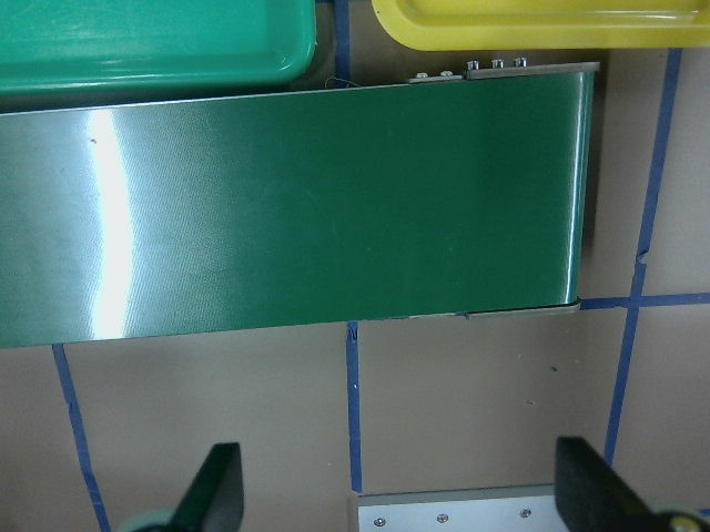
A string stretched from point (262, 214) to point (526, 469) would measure 0.354 m.
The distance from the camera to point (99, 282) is 0.335 m.
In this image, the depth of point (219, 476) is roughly 0.125 m.
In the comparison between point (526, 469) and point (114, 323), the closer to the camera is point (114, 323).
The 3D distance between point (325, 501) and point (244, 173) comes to 0.334 m.
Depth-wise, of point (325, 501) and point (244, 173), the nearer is point (244, 173).
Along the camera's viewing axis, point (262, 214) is 0.325 m out.
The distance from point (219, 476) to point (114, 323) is 0.254 m.
